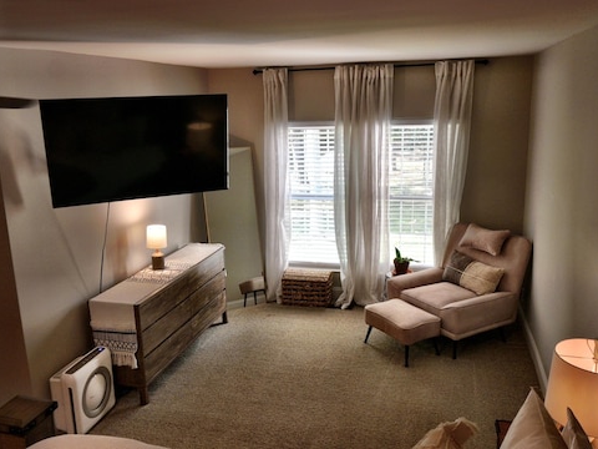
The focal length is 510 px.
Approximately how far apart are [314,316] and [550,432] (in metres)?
3.53

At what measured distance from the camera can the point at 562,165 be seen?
3.29 metres

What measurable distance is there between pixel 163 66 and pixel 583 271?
361cm

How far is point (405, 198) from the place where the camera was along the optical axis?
5141 millimetres

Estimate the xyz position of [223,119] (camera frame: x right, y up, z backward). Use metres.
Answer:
(-0.56, 0.79, -3.84)

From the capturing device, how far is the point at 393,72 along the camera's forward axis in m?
4.82

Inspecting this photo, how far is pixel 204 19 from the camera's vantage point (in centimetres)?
217

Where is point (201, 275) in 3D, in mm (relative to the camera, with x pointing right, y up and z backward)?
(-818, -422, -4291)

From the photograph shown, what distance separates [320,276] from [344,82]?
1.91 meters

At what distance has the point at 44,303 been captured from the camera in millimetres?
3225

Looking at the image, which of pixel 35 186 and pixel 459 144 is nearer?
pixel 35 186

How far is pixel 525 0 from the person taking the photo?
6.46 ft

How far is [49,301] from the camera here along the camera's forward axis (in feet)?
10.7

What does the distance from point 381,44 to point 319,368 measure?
241 cm

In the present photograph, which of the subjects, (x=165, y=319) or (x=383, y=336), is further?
(x=383, y=336)

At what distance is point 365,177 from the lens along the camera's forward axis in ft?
16.5

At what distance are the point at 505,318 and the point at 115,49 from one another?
141 inches

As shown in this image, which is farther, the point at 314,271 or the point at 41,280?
the point at 314,271

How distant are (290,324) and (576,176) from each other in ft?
9.22

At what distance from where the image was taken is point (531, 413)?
174 centimetres

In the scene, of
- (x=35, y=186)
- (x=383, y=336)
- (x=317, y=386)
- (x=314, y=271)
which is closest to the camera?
(x=35, y=186)

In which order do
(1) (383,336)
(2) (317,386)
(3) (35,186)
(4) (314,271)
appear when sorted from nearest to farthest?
1. (3) (35,186)
2. (2) (317,386)
3. (1) (383,336)
4. (4) (314,271)

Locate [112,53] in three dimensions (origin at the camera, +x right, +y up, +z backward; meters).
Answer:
(-1.27, 1.17, -3.49)
